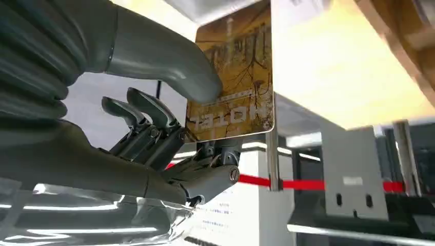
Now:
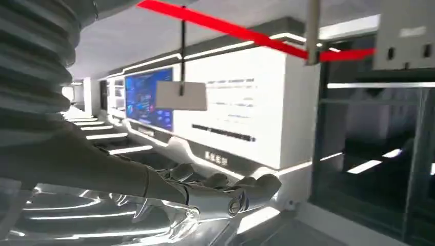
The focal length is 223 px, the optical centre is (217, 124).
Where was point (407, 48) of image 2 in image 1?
[352, 196]
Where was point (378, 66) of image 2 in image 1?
[330, 211]
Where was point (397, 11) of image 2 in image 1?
[337, 161]
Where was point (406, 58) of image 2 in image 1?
[353, 206]
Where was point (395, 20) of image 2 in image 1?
[337, 169]
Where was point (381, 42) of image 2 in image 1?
[329, 187]
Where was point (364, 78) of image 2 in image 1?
[320, 223]
